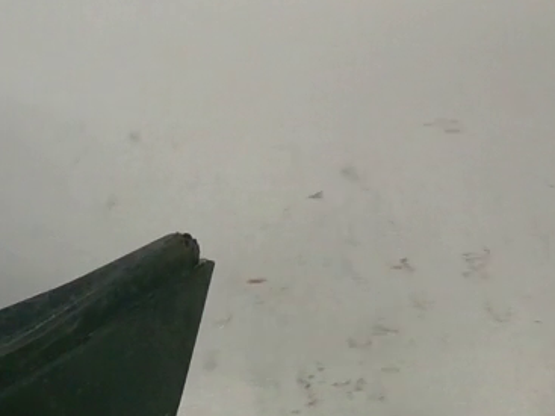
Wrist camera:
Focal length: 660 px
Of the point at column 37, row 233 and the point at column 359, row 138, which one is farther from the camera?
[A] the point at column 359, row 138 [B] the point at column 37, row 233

A

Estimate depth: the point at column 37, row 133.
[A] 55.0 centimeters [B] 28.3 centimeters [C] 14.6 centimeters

A

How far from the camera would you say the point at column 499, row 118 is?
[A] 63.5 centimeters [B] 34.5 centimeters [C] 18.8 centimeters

A

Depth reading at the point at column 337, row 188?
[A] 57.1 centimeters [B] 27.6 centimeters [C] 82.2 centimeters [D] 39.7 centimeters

A

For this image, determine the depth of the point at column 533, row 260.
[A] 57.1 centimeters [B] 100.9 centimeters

A

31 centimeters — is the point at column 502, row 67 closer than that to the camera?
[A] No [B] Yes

A

